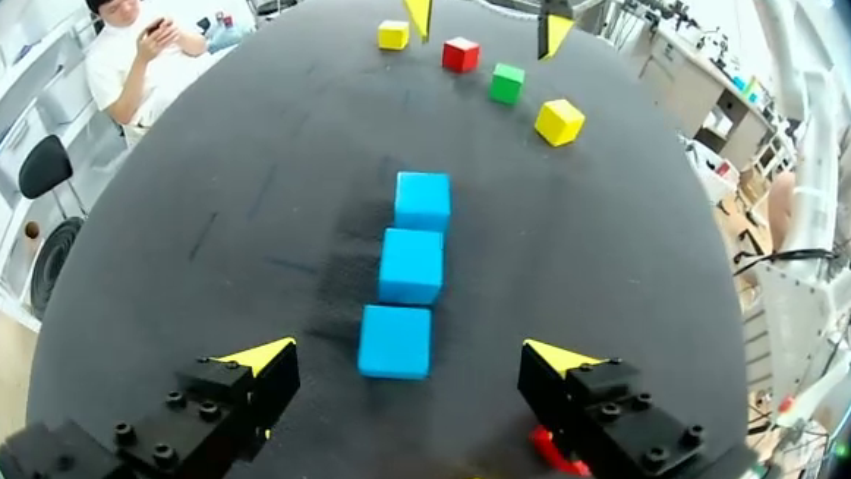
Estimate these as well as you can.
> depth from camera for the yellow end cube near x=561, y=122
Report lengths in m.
0.231m.
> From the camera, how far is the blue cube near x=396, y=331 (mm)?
132mm.
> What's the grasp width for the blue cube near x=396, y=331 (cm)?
3.0cm.
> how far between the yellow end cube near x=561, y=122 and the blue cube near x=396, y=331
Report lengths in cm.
22.0cm.
